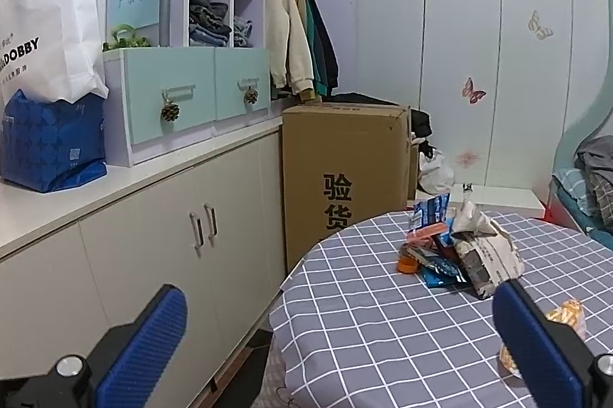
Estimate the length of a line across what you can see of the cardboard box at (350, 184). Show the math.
True size: about 46.8 cm
Endpoints: (283, 187), (408, 183)
Size in pixels = sqrt((408 - 283)^2 + (187 - 183)^2) = 125 px
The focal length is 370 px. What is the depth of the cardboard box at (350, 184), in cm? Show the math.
Distance from the camera = focal length * true size / size in pixels = 370 * 46.8 / 125 = 138.5 cm
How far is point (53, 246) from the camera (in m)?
0.515
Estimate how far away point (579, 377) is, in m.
0.063
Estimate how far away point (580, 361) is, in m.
0.068
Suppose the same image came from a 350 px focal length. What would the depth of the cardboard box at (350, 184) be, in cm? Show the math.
Distance from the camera = focal length * true size / size in pixels = 350 * 46.8 / 125 = 131.0 cm
